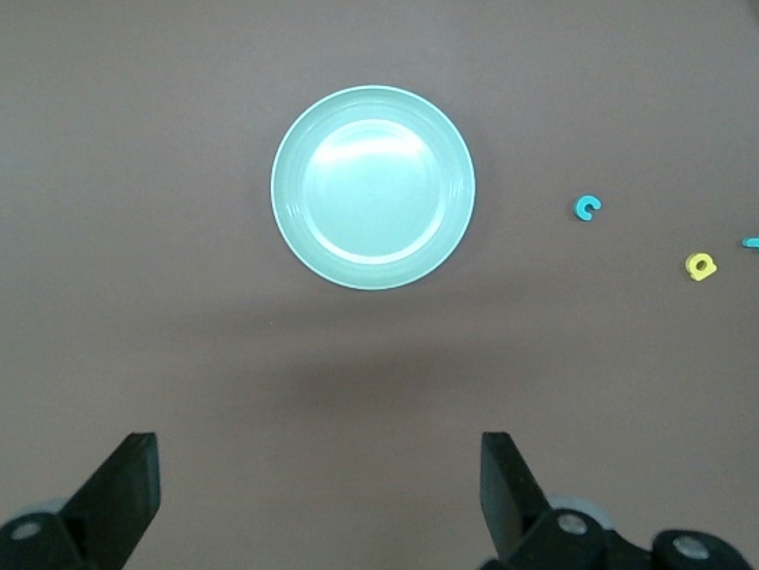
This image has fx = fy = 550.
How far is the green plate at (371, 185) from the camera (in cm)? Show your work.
Real size ≈ 19.8 cm
Edges: (300, 259), (444, 116)
Apparent size = √((444 - 300)² + (259 - 116)²) = 203 px
Depth = focal length · real size / apparent size = 550 · 19.8 / 203 = 53.6 cm
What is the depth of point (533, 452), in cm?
57.6
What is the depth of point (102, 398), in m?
0.581
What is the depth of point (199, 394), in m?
0.578
